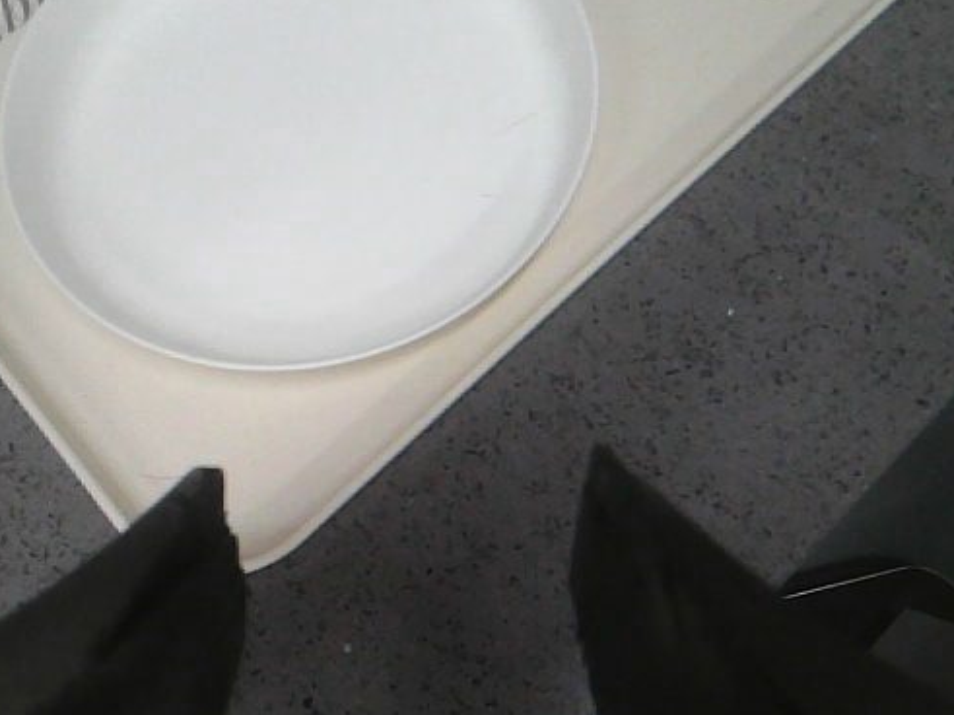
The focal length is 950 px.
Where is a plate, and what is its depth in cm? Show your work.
Location: (300, 119)
Edges: (2, 132), (591, 132)
Span in pixels = 591 - 2 = 589 px
True span ~ 18.3 cm
Distance from the camera = focal length * true span / span in pixels = 950 * 18.3 / 589 = 29.5 cm
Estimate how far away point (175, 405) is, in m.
0.280
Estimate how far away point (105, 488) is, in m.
0.266
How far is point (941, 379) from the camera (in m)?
0.266
